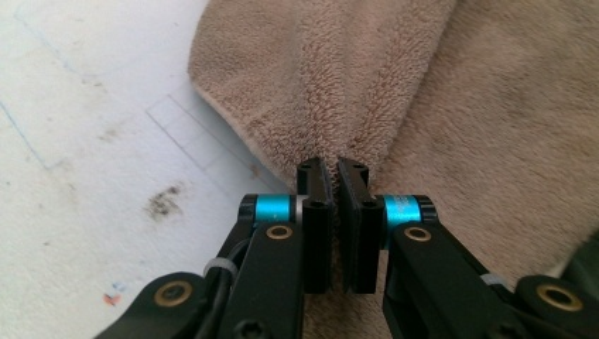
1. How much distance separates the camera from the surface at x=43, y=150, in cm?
Estimated at 20.4 centimeters.
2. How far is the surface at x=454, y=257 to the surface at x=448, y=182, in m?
Just about 0.105 meters.
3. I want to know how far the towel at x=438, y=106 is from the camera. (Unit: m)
Maybe 0.175 meters.
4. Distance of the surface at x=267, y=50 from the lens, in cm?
Maybe 18.8 centimeters.
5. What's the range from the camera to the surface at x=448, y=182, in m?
About 0.158 meters from the camera.
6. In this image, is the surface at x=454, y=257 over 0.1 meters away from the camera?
Nope
